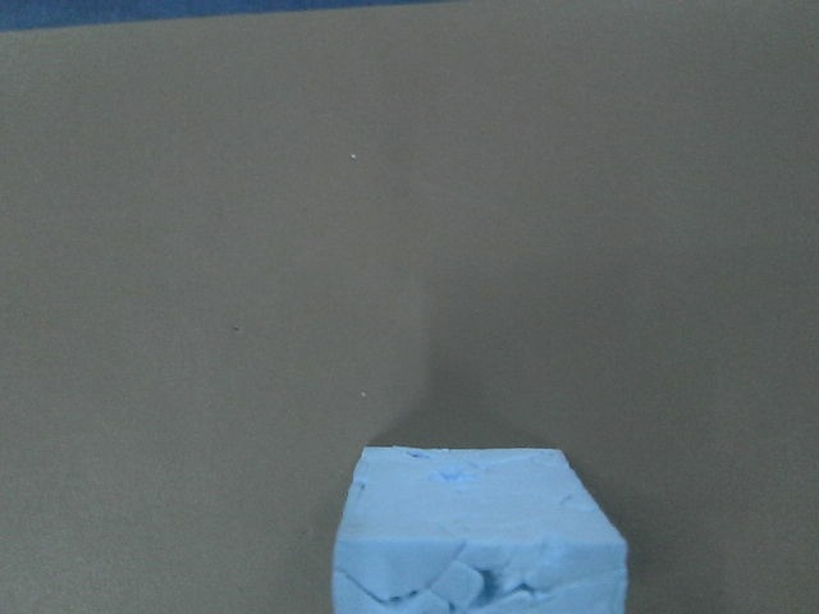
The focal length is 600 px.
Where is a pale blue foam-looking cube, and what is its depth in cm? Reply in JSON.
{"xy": [451, 531], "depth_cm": 11.5}
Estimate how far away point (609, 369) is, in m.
0.175
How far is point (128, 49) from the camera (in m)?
0.171
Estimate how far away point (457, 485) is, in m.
0.141
